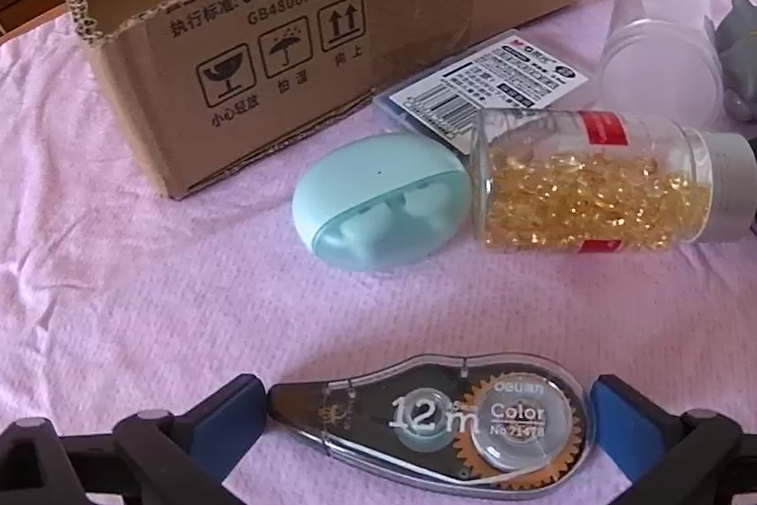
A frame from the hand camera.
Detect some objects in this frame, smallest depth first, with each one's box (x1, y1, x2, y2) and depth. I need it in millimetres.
teal oval pill case: [292, 133, 472, 272]; 174 mm
white labeled flat package: [375, 33, 587, 157]; 233 mm

